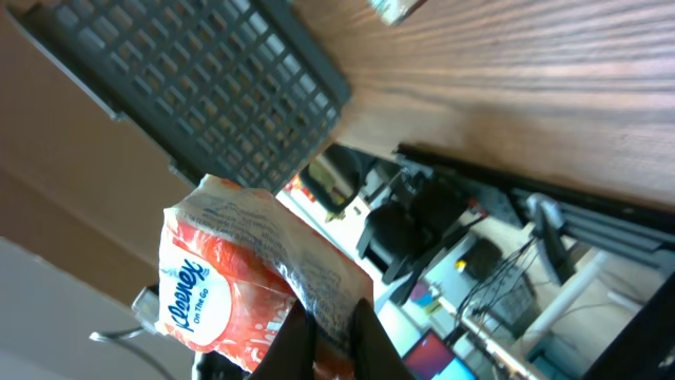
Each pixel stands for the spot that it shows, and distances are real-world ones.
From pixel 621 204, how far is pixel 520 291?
2.714 meters

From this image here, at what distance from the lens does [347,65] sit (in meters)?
0.498

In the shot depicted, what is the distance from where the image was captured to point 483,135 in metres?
0.363

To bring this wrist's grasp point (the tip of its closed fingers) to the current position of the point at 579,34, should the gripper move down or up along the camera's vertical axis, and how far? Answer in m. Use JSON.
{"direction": "up", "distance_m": 0.126}

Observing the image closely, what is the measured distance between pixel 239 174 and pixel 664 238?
1.514 feet

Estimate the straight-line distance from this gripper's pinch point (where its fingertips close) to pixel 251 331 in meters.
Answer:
0.028

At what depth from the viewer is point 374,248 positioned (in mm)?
419

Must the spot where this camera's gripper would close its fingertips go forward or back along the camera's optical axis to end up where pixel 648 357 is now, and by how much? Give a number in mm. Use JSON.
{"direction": "forward", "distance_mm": 131}

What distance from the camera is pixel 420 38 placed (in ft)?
1.051

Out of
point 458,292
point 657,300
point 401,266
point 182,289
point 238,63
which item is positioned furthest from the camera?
point 458,292

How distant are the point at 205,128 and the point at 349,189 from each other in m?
1.702

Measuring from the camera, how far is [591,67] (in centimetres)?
21.0

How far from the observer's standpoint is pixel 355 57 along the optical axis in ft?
1.502

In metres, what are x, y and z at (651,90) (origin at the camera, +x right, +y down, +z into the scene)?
(0.180, -0.056, 0.193)

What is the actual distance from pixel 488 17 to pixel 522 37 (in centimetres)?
2.8

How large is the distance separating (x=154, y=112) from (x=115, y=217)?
511mm

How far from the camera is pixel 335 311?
8.6 cm

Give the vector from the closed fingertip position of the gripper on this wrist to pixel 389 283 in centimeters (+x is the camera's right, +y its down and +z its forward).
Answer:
(6.7, 7.9, 31.8)

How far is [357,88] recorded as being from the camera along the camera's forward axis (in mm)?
538

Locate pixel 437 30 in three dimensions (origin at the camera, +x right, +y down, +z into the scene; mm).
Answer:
(89, -137, 293)

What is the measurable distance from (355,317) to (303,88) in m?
0.482

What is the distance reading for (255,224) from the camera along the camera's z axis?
10.0 centimetres

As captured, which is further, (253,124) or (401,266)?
(253,124)

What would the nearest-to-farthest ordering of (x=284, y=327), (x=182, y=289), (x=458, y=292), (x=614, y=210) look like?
(x=284, y=327)
(x=182, y=289)
(x=614, y=210)
(x=458, y=292)

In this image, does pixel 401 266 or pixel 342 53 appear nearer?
pixel 401 266

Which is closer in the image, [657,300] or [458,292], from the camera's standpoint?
[657,300]

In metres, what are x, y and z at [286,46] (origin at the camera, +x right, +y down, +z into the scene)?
(-0.071, -0.210, 0.505)
